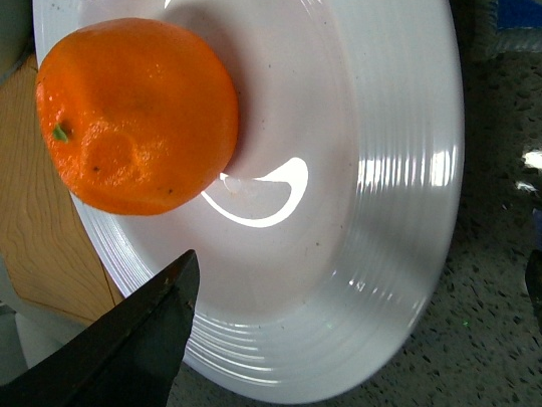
**narrower than 15cm, the orange @ x=137, y=117?
a) Yes
b) No**
a)

**The plate @ x=401, y=216 and the orange @ x=137, y=117: distance?
a) 8.8cm
b) 5.7cm**
a)

**Please tell me the depth of the plate @ x=401, y=216 as seen from the camera.
a) 6.8cm
b) 3.0cm
c) 4.6cm
d) 10.3cm**
d)

